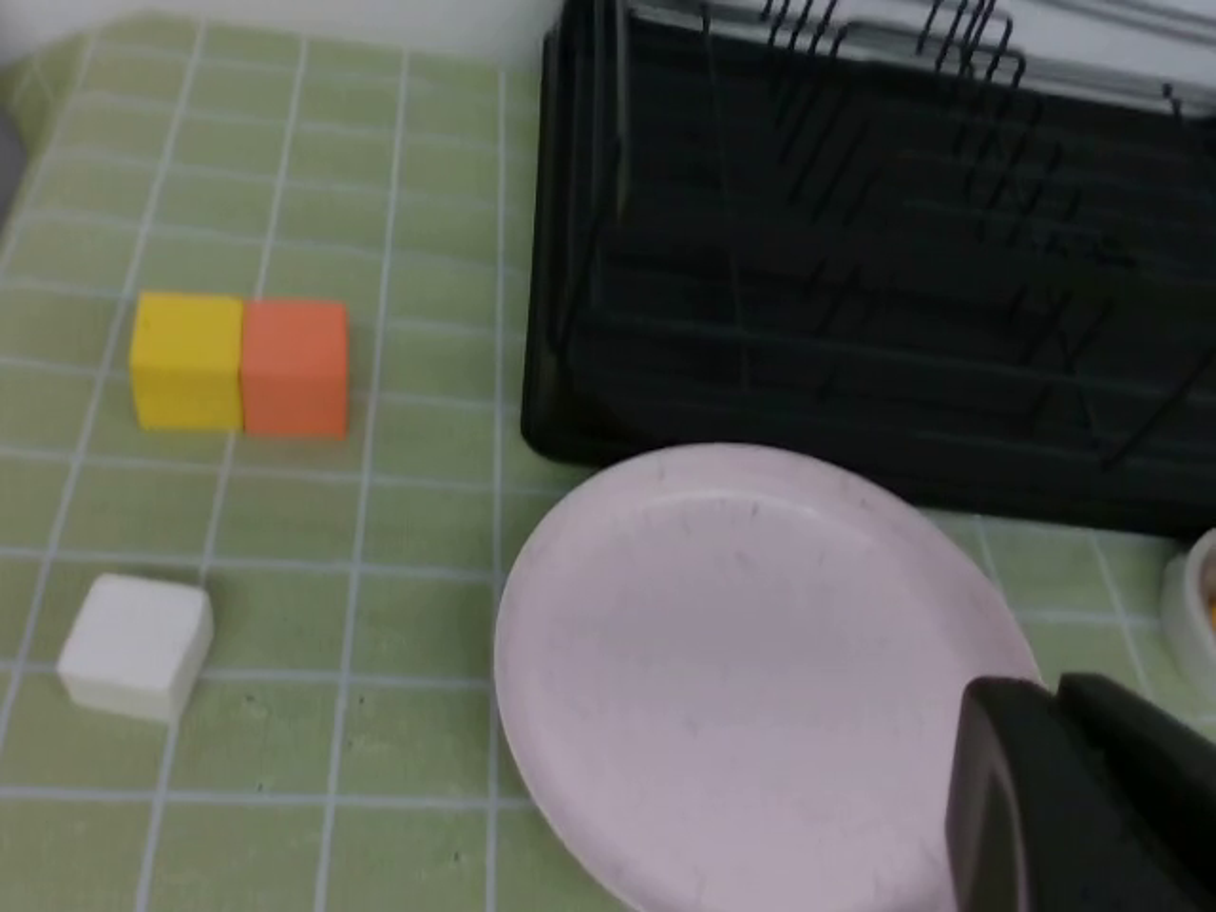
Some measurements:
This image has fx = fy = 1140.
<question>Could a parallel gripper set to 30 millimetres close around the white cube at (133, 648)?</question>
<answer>no</answer>
